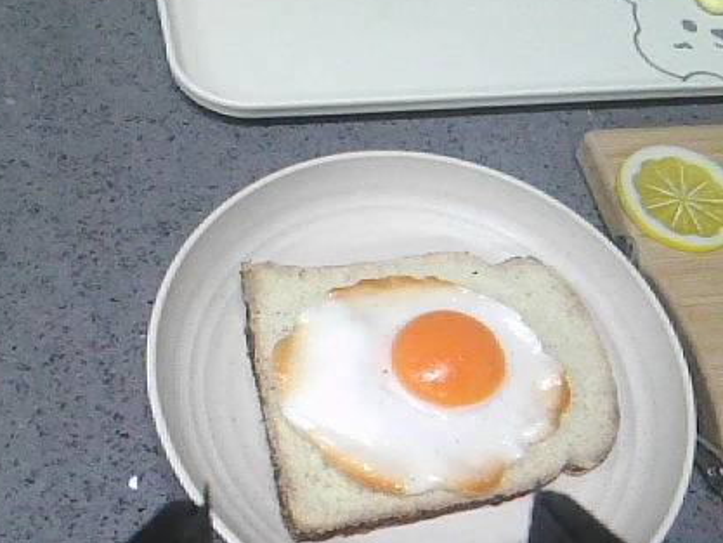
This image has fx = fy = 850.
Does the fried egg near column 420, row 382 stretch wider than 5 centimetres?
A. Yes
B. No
A
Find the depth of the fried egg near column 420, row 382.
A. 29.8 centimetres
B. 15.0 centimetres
A
